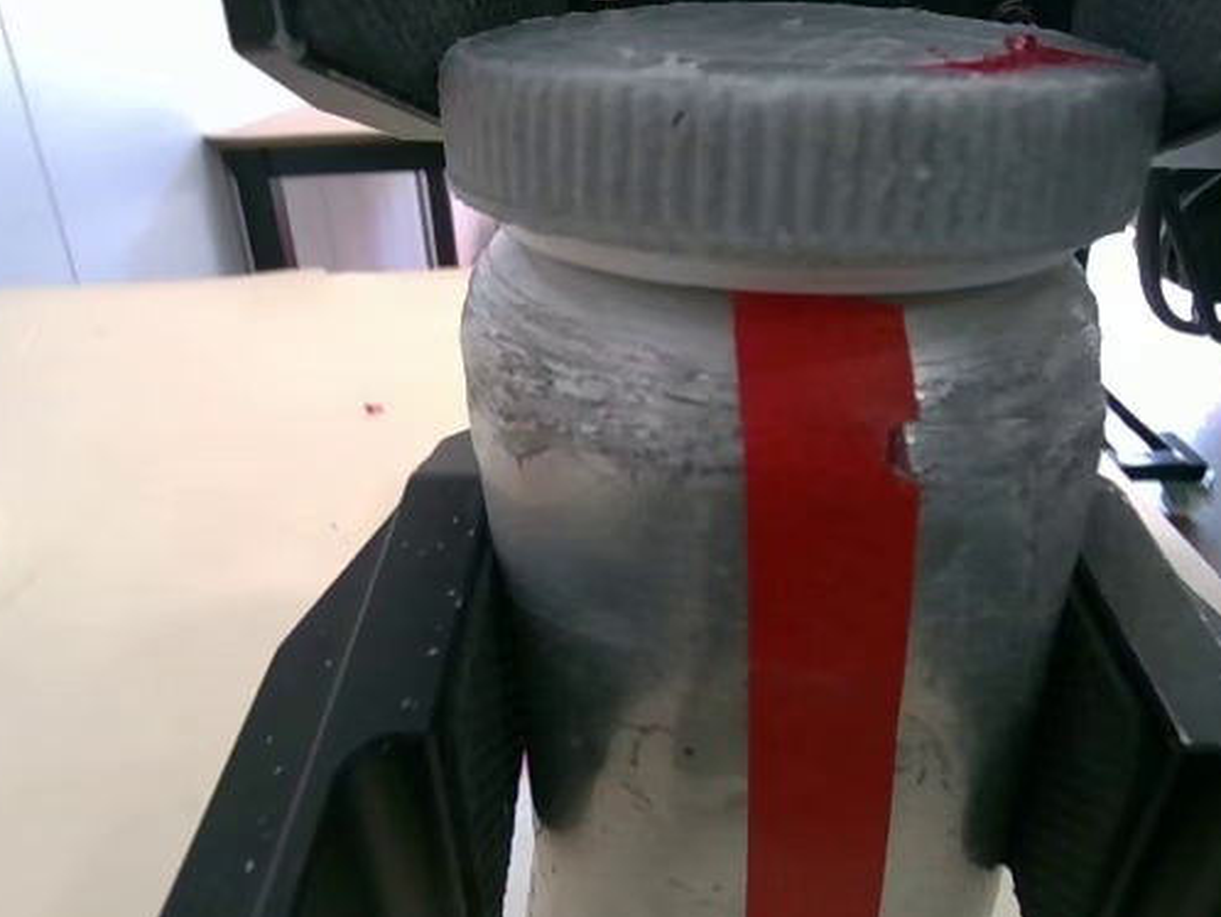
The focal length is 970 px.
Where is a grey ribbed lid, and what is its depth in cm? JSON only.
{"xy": [665, 172], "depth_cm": 5.4}
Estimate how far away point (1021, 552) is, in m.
0.061
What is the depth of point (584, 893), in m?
0.076
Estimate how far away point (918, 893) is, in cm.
7.1
